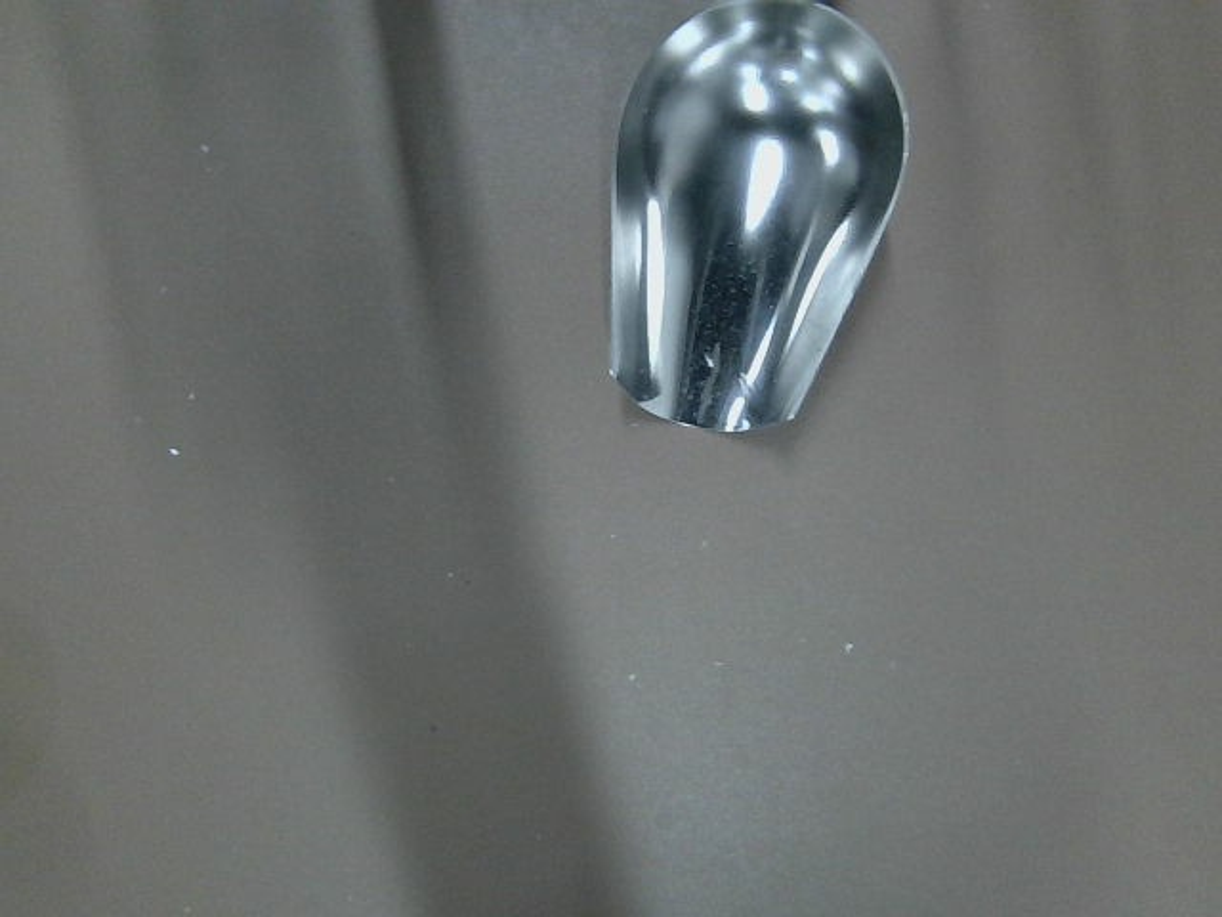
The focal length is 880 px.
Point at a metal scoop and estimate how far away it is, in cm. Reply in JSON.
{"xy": [760, 157], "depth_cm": 30.3}
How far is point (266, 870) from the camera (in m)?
0.36
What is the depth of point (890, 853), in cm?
35.0
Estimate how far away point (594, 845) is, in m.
0.35
